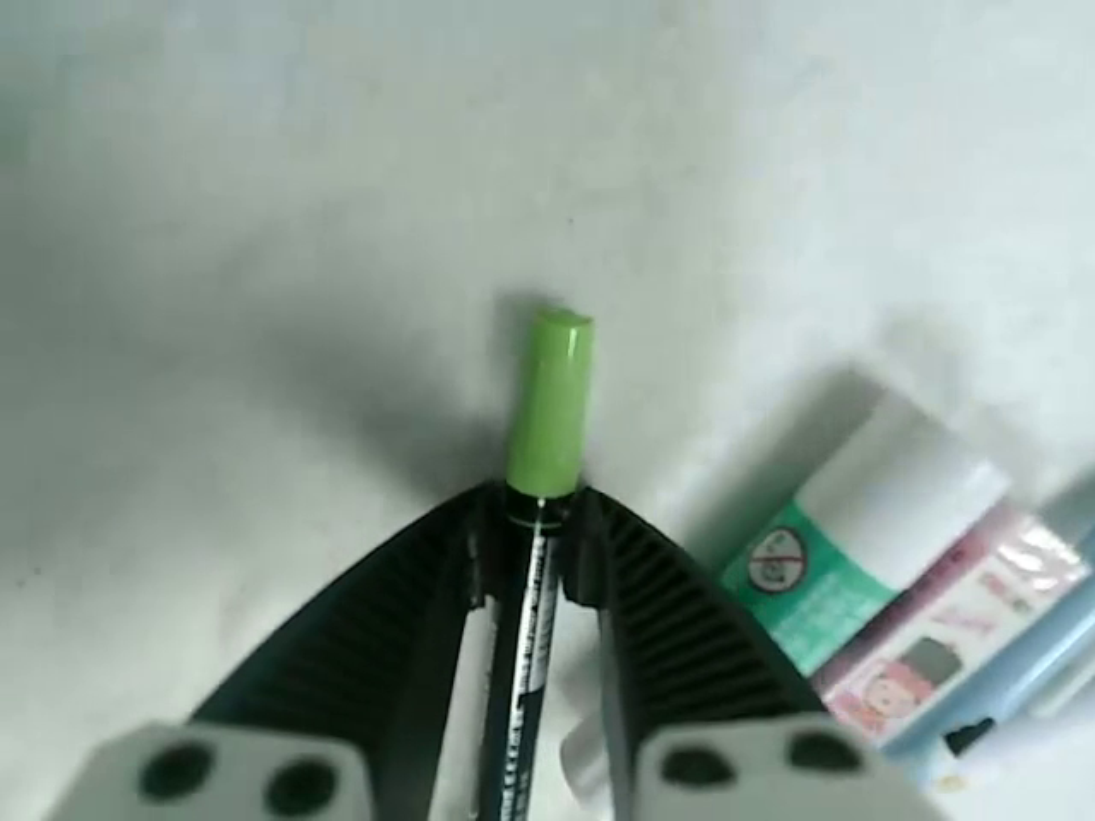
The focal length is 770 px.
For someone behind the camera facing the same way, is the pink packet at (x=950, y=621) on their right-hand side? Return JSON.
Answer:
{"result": "yes"}
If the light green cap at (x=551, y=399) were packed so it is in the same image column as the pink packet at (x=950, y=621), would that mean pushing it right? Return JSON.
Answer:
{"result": "yes"}
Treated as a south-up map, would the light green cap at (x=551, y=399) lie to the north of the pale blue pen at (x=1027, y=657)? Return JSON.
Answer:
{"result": "no"}
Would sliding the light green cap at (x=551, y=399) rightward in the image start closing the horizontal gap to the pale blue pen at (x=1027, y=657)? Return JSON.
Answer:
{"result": "yes"}
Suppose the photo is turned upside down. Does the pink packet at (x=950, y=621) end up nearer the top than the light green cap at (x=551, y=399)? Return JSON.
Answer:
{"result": "yes"}
